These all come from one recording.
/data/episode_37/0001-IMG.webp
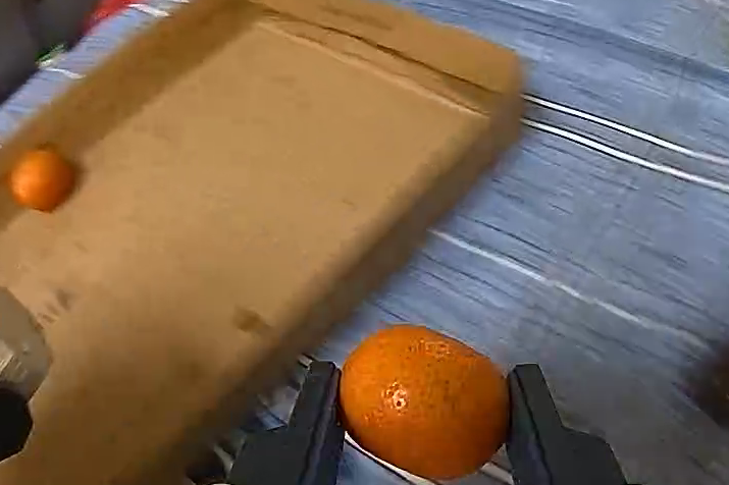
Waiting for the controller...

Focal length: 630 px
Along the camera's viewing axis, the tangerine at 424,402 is 10.3 cm out.
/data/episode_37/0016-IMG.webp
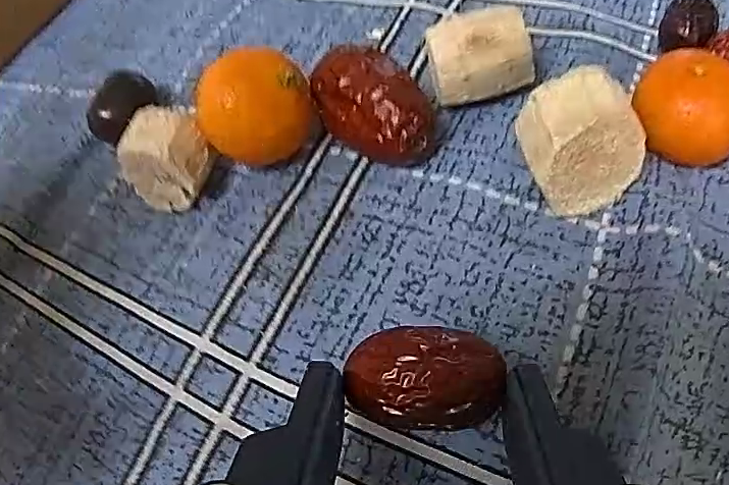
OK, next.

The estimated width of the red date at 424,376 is 2.0 cm.
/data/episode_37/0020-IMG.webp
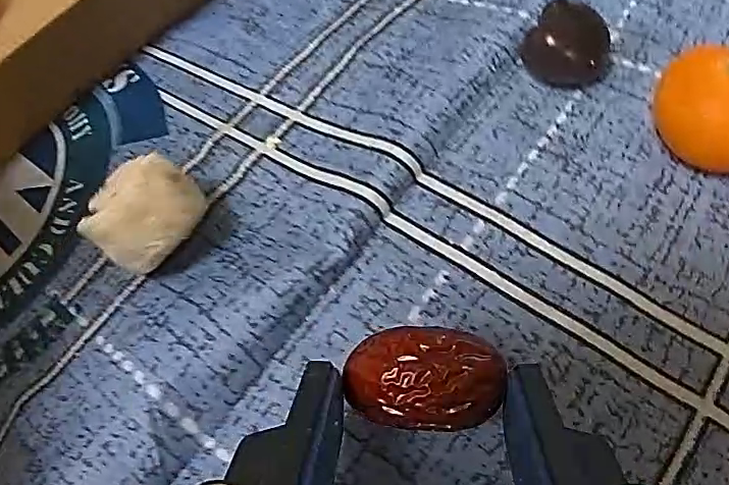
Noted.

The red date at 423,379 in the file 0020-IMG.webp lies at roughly 11.5 cm from the camera.
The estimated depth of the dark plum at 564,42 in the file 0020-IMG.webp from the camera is 17.0 cm.
